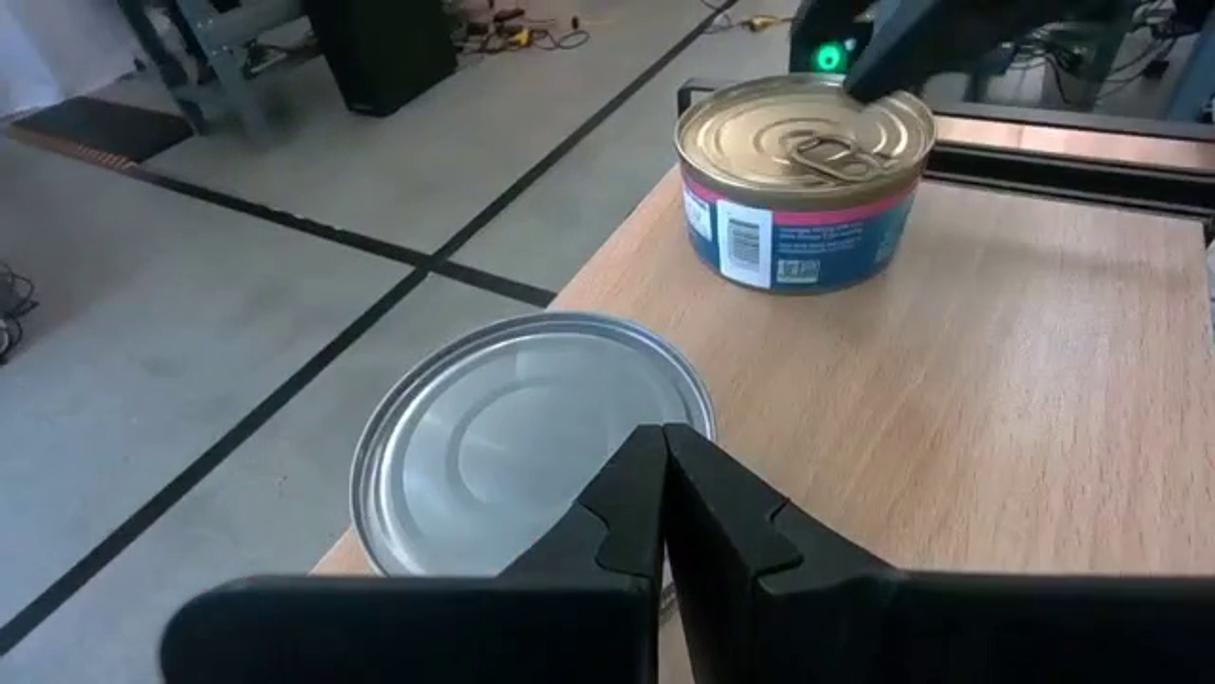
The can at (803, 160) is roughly 7.4 cm across.
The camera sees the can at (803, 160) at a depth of 20.0 cm.
